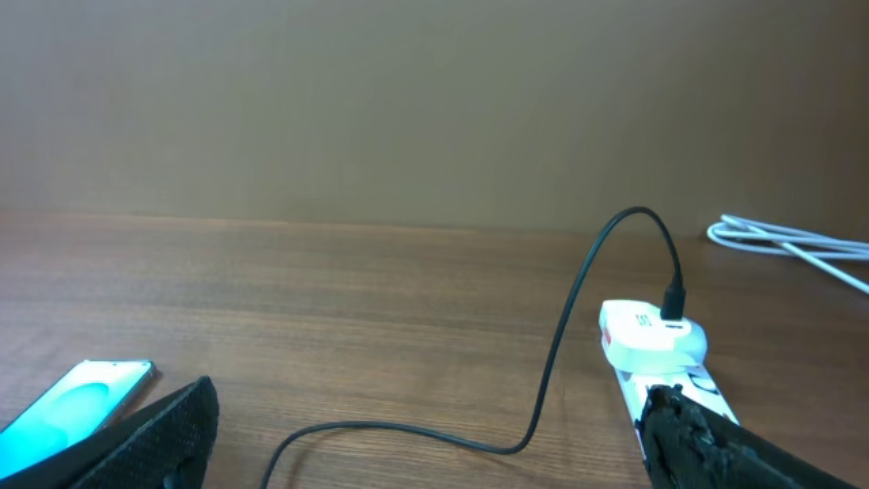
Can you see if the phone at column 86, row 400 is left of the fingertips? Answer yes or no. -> Yes.
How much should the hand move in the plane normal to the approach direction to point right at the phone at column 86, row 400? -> Left: 10.3 inches, down: 6.9 inches.
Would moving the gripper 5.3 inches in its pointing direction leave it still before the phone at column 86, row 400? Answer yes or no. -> Yes.
